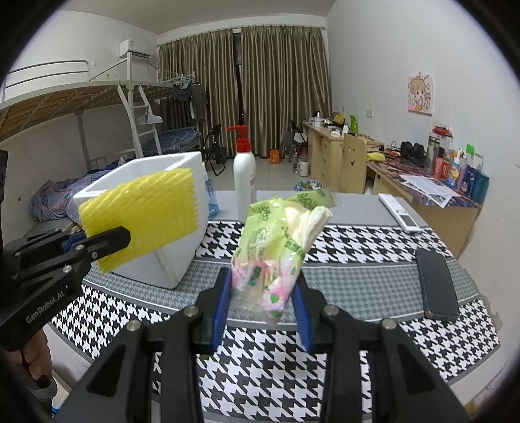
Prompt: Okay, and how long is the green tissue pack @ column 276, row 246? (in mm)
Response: 83 millimeters

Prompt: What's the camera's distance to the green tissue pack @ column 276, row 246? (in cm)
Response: 11.1 centimeters

